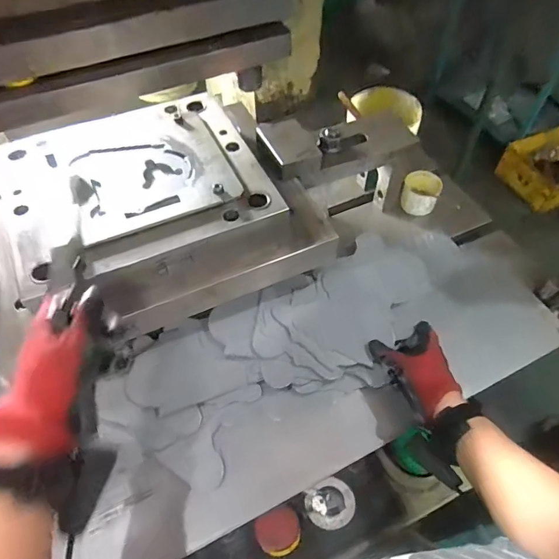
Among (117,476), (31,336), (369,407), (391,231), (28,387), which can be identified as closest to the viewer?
(28,387)

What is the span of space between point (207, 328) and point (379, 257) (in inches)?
12.43

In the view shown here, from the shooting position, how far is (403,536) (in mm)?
578

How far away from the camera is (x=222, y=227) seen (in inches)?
21.03

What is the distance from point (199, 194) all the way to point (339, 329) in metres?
0.263

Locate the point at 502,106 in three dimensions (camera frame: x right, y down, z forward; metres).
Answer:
(1.080, -0.833, 2.166)

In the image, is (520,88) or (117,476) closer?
(117,476)

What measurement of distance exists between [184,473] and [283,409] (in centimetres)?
15.2

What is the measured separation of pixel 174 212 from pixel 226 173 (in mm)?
93

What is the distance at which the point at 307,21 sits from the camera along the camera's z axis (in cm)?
87.3

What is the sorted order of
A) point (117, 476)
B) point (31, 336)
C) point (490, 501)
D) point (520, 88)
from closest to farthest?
point (31, 336)
point (490, 501)
point (117, 476)
point (520, 88)

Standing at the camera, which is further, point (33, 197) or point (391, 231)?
point (391, 231)

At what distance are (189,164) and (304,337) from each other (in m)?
0.280

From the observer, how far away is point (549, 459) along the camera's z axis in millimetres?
987

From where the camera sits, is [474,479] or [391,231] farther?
[391,231]

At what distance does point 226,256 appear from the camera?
0.548 m

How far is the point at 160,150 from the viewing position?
607 mm

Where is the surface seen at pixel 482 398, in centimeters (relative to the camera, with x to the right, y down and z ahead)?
(69.7, 41.1, 147.1)

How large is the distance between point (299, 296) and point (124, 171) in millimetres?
294

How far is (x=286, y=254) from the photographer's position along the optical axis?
1.892 ft

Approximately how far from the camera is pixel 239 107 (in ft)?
2.471

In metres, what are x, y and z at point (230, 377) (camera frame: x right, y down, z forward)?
(-0.067, 0.134, 0.586)

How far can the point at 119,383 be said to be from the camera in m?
0.574
